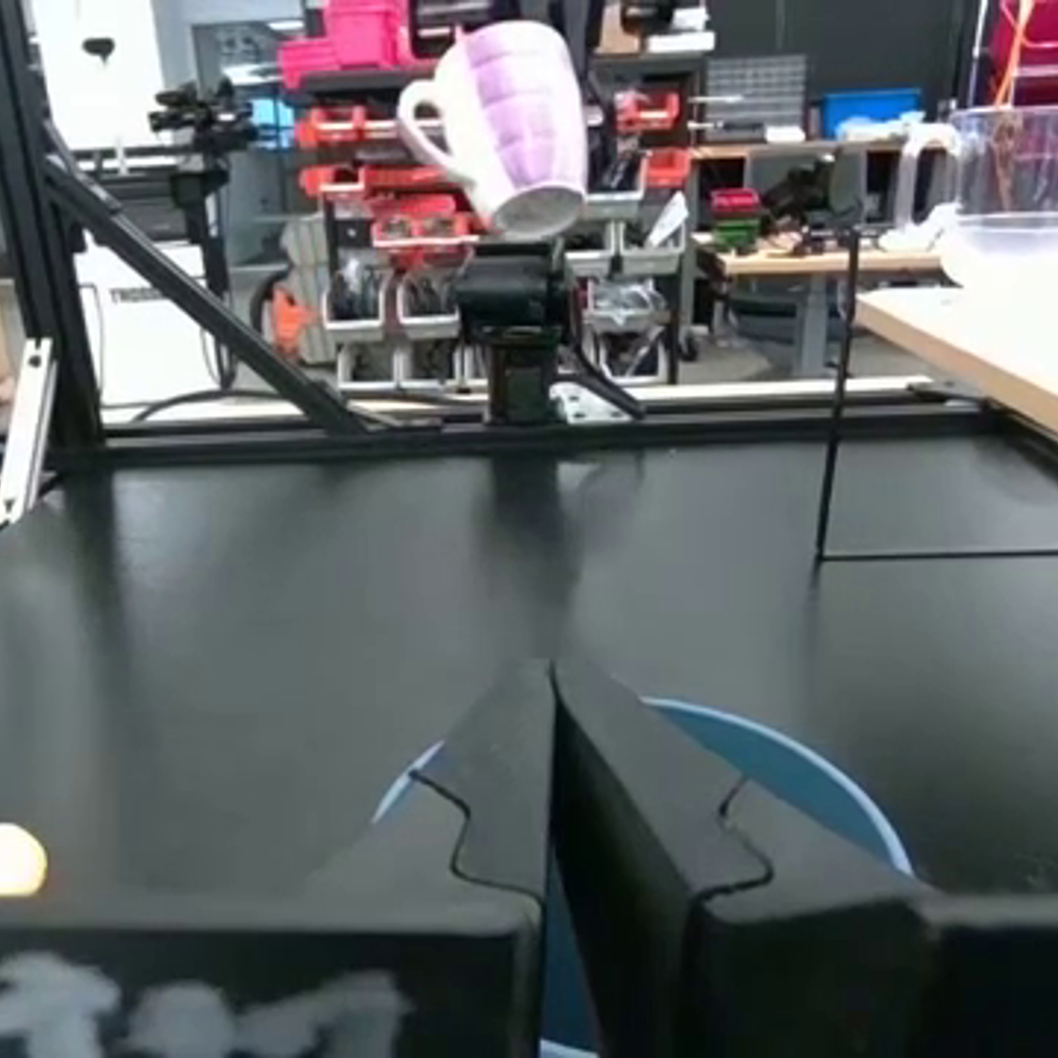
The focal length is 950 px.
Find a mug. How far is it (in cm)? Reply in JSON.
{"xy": [501, 98], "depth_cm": 56.2}
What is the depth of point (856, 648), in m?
0.447
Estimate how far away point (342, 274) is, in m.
2.484
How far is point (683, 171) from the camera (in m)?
2.224
